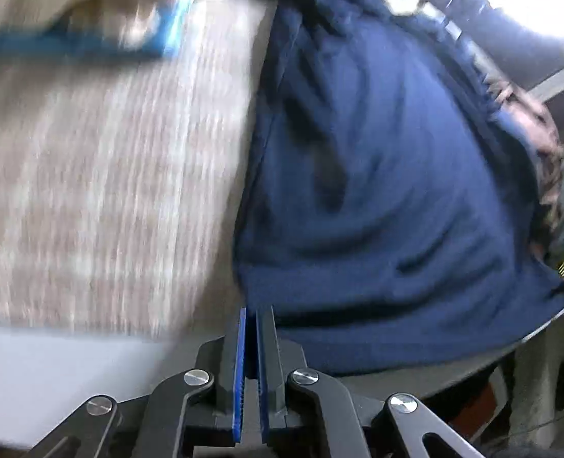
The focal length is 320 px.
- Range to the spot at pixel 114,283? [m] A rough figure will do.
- 0.17 metres
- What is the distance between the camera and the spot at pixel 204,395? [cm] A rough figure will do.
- 7 centimetres
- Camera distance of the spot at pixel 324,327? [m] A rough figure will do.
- 0.18 metres
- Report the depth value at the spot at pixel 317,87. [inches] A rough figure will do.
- 9 inches
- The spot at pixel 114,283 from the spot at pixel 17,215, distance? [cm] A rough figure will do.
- 8 centimetres
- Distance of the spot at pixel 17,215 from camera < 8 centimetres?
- No
